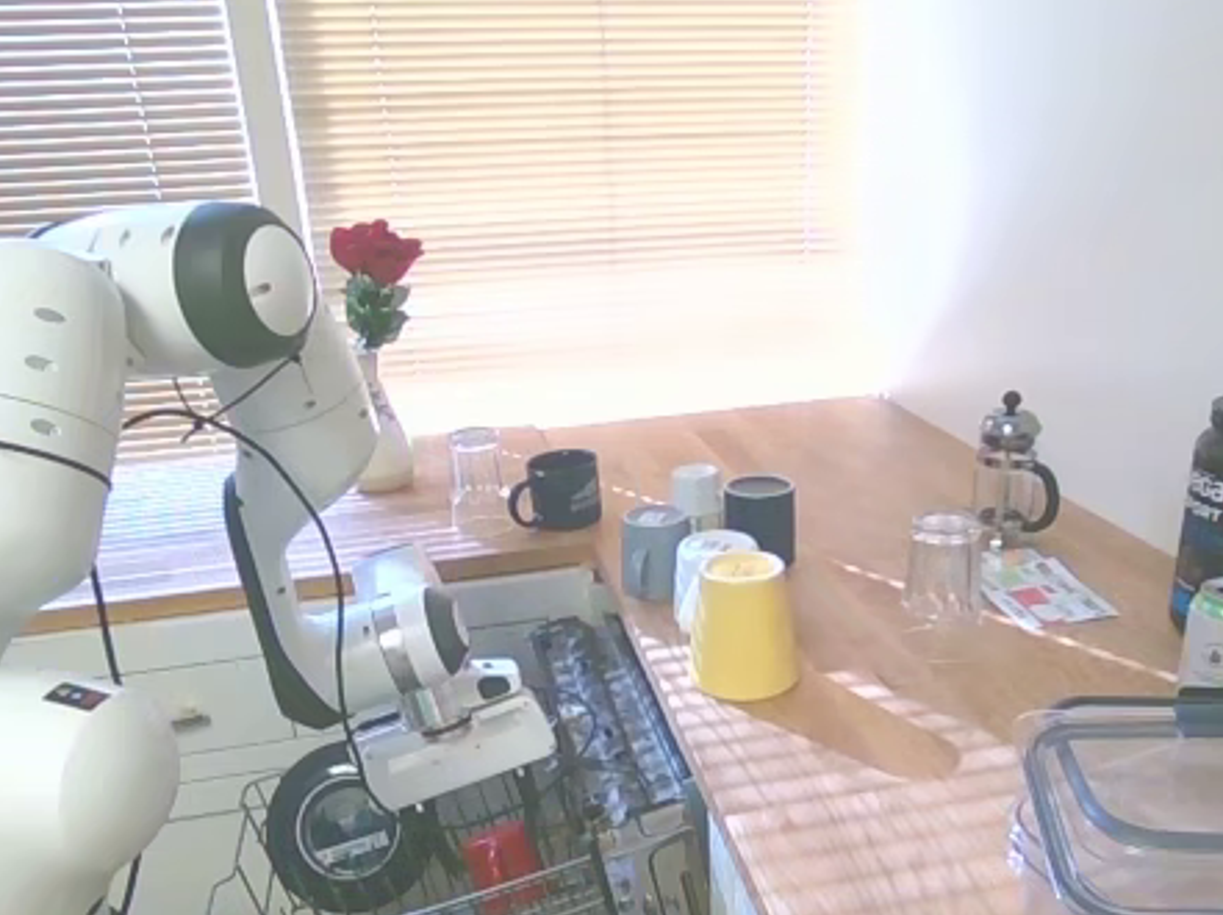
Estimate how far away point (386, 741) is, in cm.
109.7
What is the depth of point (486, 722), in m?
1.11
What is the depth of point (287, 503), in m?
0.86
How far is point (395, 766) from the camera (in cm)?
110.5
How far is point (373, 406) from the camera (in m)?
0.86
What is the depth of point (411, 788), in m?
1.11
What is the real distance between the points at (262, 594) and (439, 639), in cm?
15.6
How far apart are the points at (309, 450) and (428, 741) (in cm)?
38.2
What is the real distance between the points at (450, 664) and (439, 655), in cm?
1.7
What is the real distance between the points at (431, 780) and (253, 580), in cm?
31.1
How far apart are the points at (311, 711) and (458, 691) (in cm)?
16.0
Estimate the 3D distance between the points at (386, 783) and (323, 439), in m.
0.42
